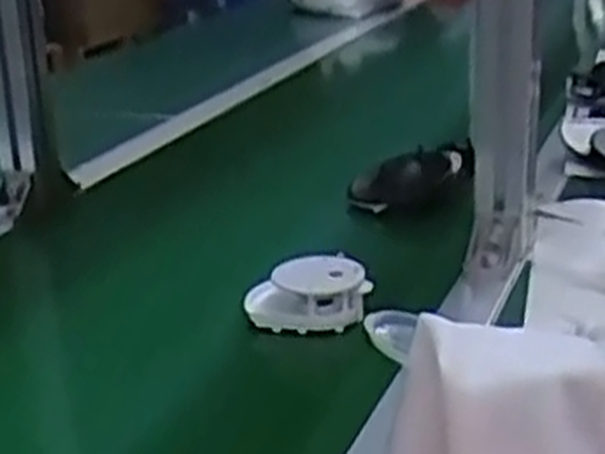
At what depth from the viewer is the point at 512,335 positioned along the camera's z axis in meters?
0.450

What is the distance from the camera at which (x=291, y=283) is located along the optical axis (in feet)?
2.342

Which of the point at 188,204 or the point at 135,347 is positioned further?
the point at 135,347

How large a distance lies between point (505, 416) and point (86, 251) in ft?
1.993

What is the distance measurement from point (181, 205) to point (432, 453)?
1.617 feet

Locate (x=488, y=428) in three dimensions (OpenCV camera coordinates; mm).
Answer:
(72, 78, 420)

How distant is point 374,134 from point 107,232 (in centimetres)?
51.1

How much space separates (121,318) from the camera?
99.9cm

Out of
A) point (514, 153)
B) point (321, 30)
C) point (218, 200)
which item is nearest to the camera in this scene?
point (514, 153)

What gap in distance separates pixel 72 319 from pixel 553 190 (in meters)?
0.448

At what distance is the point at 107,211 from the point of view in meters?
0.934

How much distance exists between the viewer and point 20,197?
953mm

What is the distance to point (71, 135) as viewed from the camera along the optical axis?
47.43 inches

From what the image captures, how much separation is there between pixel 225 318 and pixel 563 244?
32.7 cm

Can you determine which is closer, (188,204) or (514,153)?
(514,153)

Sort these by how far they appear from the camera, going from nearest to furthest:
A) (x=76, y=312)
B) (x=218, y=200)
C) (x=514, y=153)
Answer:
(x=514, y=153), (x=218, y=200), (x=76, y=312)

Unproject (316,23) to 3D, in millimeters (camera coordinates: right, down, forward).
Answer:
(22, -321, 1724)

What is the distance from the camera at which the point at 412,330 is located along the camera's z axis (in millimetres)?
443

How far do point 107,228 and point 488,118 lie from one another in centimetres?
35.6

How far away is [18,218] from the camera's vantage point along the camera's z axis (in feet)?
3.109

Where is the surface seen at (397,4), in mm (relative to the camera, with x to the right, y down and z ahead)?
(148, -349, 1716)

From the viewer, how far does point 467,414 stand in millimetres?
421

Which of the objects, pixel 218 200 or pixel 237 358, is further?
pixel 237 358
